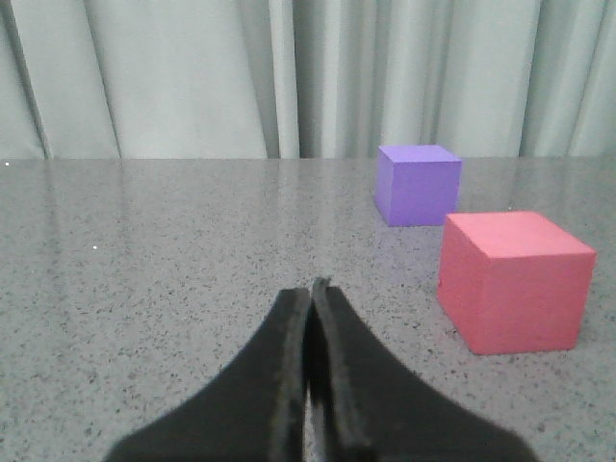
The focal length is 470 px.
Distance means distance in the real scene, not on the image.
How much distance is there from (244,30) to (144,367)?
475mm

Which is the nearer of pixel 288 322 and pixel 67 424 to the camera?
pixel 288 322

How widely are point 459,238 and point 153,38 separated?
484 millimetres

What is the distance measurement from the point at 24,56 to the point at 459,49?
55.4 cm

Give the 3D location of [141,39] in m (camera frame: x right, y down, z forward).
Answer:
(-0.208, -0.212, 0.594)

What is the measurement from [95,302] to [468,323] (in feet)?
0.754

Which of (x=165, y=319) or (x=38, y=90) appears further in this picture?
(x=38, y=90)

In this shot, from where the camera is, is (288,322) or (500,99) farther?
(500,99)

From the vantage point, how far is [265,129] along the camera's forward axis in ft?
2.151

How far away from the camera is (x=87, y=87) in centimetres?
59.5

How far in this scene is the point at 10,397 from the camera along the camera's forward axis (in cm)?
22.9

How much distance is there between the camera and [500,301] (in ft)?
0.811

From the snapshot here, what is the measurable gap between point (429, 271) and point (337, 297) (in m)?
0.249

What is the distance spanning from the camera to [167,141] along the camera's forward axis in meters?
0.637

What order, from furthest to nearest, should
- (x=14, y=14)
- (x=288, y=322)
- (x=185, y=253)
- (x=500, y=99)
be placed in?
(x=500, y=99)
(x=14, y=14)
(x=185, y=253)
(x=288, y=322)

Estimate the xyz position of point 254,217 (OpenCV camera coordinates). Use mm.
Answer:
(-51, 7, 447)

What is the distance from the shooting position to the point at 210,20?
1.913 feet

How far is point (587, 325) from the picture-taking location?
0.284 metres

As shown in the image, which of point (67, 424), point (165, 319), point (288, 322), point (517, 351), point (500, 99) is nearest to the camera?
point (288, 322)

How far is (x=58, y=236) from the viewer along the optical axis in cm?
40.3

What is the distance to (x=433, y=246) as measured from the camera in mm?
387

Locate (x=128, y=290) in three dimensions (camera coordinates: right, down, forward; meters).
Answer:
(-0.122, 0.054, 0.321)

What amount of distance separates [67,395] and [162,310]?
3.02 inches
